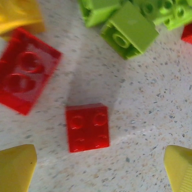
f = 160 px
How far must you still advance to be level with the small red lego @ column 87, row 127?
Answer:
20 millimeters.
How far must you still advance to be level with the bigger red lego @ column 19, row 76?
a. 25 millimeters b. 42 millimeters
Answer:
a.
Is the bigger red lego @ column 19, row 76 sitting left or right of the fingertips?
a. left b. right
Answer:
a.
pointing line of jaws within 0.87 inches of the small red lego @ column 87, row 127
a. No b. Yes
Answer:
b.
